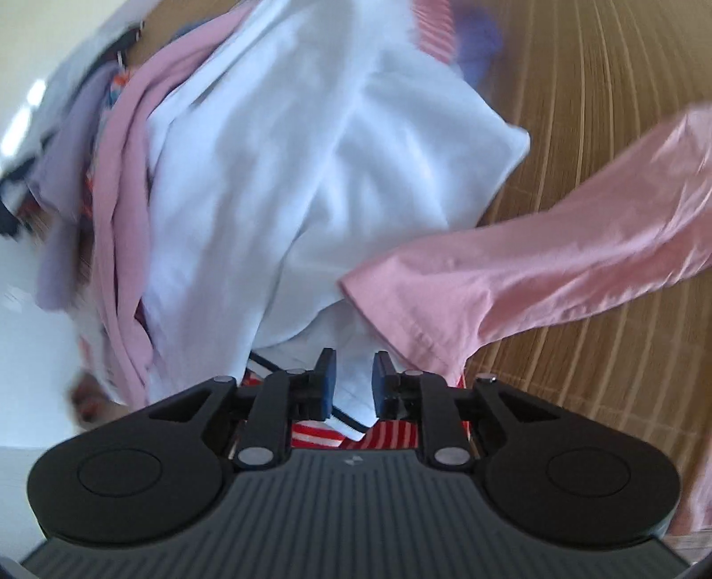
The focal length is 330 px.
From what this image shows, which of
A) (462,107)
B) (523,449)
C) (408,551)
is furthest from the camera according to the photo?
(462,107)

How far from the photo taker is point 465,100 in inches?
6.91

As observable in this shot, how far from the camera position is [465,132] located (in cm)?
18.3

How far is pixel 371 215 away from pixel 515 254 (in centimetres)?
9.3

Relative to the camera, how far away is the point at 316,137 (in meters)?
0.181

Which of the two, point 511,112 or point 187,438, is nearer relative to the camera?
point 187,438

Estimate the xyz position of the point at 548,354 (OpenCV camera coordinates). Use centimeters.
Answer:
(13.0, 3.9, 19.6)

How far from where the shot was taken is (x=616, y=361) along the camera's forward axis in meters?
0.182

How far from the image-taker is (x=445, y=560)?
37 millimetres

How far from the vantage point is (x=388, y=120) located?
18.5 centimetres

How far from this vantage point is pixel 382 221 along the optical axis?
193 mm

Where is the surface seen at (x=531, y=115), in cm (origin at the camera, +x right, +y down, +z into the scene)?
(14.4, -15.1, 21.7)

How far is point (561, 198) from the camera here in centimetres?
19.5

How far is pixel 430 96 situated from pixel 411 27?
0.245ft

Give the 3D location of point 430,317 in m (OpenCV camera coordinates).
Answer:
(0.043, 0.012, 0.193)

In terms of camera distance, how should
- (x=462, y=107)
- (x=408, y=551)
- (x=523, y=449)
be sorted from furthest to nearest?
(x=462, y=107) → (x=523, y=449) → (x=408, y=551)

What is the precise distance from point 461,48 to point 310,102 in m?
0.159

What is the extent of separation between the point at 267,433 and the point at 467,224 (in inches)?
7.28

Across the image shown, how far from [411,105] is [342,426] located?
206 millimetres

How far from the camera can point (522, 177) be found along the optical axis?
206 mm

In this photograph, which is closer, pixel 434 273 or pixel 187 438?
pixel 187 438

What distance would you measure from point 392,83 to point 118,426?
0.716ft
